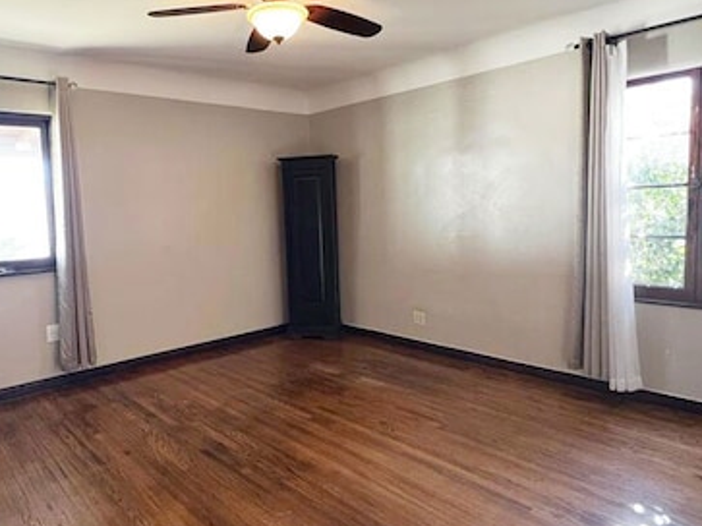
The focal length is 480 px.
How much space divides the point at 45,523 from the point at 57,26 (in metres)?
2.94

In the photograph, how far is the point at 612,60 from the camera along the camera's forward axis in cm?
337

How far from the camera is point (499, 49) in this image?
394cm

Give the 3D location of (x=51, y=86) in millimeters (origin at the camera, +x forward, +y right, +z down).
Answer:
(3403, -2349, -1381)

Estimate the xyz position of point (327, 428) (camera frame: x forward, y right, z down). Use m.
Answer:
(3.02, -0.18, 1.01)

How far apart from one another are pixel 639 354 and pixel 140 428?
3288 millimetres

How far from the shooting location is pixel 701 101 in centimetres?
328

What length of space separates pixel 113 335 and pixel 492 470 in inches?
119

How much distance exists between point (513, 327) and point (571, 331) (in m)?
0.48

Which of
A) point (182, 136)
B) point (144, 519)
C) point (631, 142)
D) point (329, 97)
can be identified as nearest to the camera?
point (144, 519)

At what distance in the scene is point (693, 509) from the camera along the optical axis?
7.81 ft

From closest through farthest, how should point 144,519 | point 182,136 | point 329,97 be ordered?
point 144,519 < point 182,136 < point 329,97

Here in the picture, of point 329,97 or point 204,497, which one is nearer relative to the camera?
point 204,497

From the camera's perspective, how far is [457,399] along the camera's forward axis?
3533 mm

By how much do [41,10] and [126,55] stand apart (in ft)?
3.16

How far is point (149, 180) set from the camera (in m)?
4.06

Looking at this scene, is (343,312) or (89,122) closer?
(89,122)

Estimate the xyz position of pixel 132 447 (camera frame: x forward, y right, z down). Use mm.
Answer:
(2692, -1291, 1074)

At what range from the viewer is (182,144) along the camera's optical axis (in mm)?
4275

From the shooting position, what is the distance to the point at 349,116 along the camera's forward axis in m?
5.04

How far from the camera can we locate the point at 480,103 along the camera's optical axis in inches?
162

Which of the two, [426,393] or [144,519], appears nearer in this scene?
[144,519]

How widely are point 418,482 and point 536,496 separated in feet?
1.70
